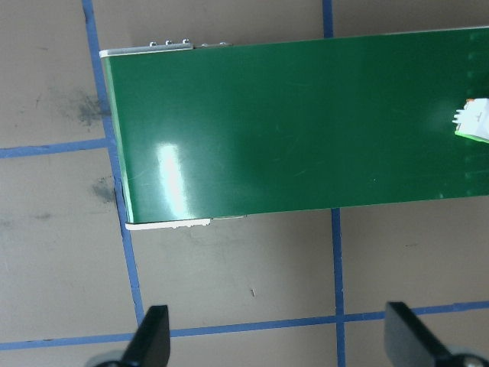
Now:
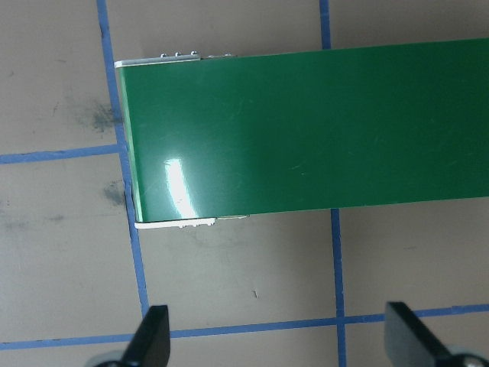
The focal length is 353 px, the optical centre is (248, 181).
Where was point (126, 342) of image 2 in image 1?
[122, 342]
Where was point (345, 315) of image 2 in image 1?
[345, 313]
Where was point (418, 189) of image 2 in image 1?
[424, 187]
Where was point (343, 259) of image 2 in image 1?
[343, 257]
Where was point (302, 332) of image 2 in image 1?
[300, 331]
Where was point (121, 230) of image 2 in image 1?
[112, 228]
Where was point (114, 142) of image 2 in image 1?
[103, 136]
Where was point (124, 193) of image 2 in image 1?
[114, 189]
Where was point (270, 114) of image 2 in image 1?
[268, 108]
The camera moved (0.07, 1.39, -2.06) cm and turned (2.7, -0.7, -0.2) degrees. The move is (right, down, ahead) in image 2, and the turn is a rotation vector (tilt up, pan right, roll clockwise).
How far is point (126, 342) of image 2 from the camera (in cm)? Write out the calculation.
In image 1: (122, 342)
Lens distortion: small
With the camera's turn undone = (122, 342) rotated by (-2.7, 0.7, 0.2) degrees = (123, 361)
Shift in y = 361 − 342 = 19 px
Pixels from centre = 361 − 181 = 180 px
Depth = (focal length × move down − pixels from centre × move ahead) / shift = (353 × 1.39 − 180 × (-2.06)) / 19 = (490.67 − (-370.8)) / 19 = 861.47 / 19 = 45.3 cm
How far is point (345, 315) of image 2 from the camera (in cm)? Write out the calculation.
In image 1: (345, 313)
Lens distortion: small
With the camera's turn undone = (345, 313) rotated by (-2.7, 0.7, 0.2) degrees = (351, 333)
Shift in y = 333 − 315 = 18 px
Pixels from centre = 333 − 181 = 152 px
Depth = (focal length × move down − pixels from centre × move ahead) / shift = (353 × 1.39 − 152 × (-2.06)) / 18 = (490.67 − (-313.12)) / 18 = 803.79 / 18 = 44.7 cm
